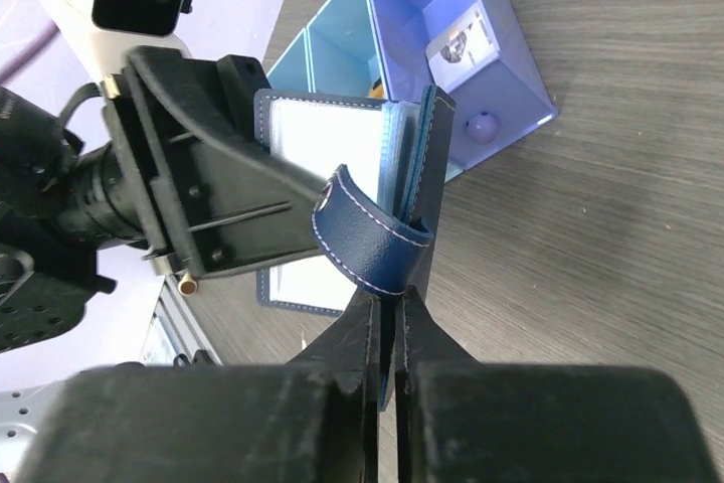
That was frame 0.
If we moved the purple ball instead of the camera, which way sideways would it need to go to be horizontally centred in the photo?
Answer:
left
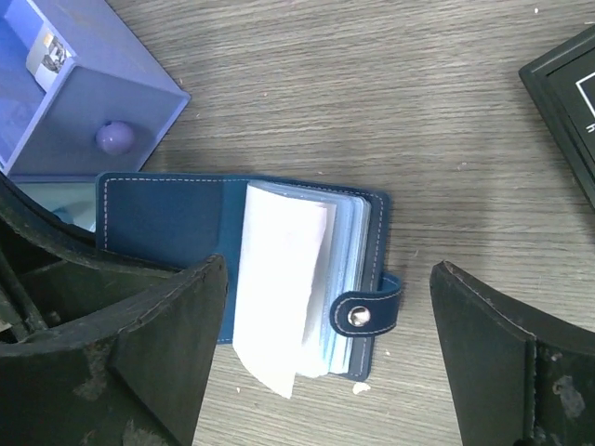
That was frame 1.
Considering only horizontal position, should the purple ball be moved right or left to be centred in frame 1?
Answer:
right
